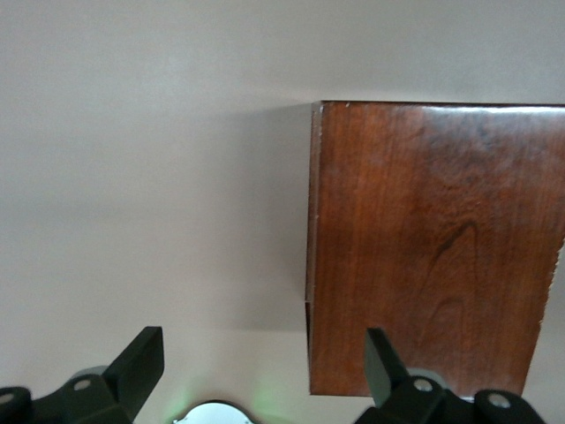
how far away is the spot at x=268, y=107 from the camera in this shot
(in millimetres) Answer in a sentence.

Looking through the camera, the spot at x=268, y=107 is about 524 mm away.

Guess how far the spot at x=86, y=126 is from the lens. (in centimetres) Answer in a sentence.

The spot at x=86, y=126 lies at roughly 54.3 cm from the camera.

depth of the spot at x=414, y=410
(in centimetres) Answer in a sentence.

From the viewpoint of this photo, the spot at x=414, y=410 is 9.2 cm away.

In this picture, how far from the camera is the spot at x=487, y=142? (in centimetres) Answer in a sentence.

The spot at x=487, y=142 lies at roughly 32.4 cm from the camera.

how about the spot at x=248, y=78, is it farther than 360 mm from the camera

Yes.

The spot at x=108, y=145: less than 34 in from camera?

Yes.

